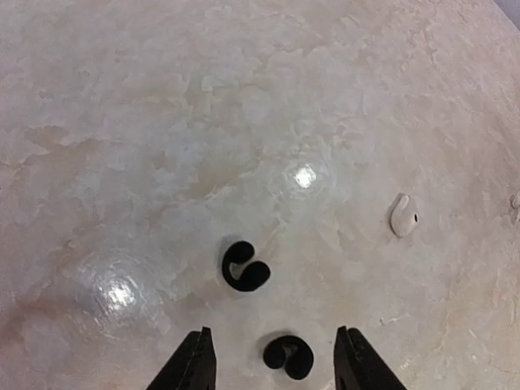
- Distance from the end of the fingers to the tiny black earbud located at [241, 252], please. Give it in cm. Use a full sentence.
- The straight-line distance between the gripper tips and the tiny black earbud located at [241, 252] is 8.9cm.
